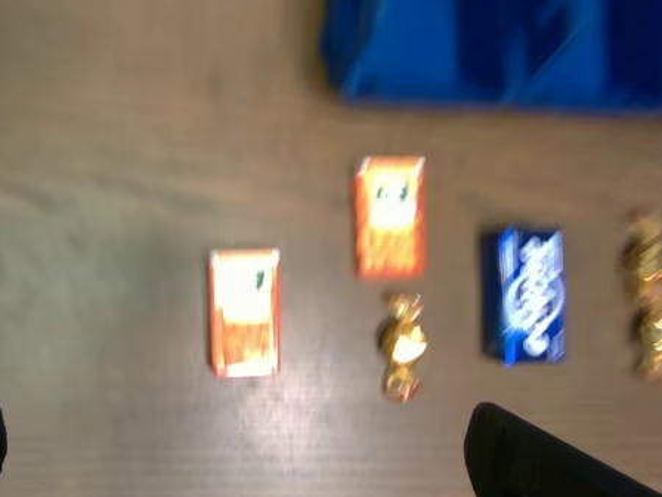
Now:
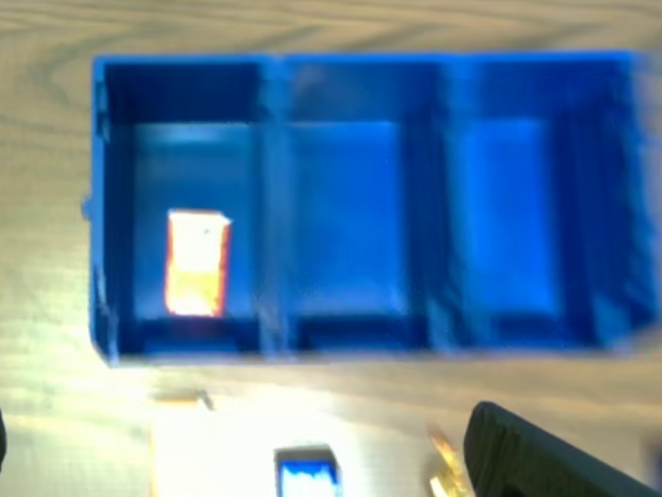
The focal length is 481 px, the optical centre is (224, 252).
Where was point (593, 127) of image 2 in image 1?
out of view
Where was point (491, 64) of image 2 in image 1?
out of view
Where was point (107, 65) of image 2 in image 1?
out of view
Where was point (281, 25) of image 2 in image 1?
out of view
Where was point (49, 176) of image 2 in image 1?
out of view
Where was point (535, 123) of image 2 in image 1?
out of view
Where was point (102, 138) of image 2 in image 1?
out of view
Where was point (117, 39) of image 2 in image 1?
out of view
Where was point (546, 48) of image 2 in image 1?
out of view
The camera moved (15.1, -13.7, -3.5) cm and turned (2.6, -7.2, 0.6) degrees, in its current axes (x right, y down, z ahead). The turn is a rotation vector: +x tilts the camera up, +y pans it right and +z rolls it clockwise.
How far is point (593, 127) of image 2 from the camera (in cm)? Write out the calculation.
In image 1: out of view, so can't triangulate
Estimated depth ~ 28.0 cm
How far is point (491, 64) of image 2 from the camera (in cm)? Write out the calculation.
In image 1: out of view, so can't triangulate
Estimated depth ~ 25.4 cm
